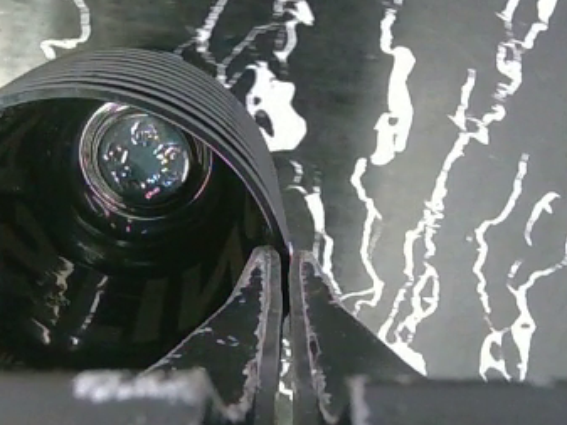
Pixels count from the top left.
the spot at pixel (236, 328) depth from viewpoint (millimeters)	98
the spot at pixel (401, 234) distance from lens (millimeters)	310
depth of the spot at pixel (525, 177) (millimeters)	304
camera depth of the spot at pixel (83, 320) (millimeters)	185
